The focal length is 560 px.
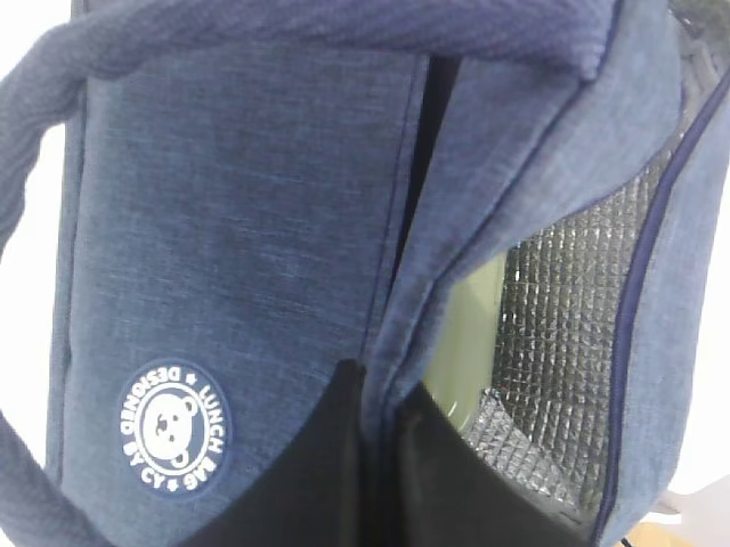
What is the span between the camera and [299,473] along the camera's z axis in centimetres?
7.7

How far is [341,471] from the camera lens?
0.08 metres

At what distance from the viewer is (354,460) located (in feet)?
0.27

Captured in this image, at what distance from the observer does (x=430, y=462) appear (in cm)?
8.0

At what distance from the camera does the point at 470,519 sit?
0.07m

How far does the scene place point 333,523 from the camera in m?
0.07

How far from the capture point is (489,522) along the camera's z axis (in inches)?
2.57

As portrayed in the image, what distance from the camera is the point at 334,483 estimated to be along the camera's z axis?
0.07 meters

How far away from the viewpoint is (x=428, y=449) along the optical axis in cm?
8.4
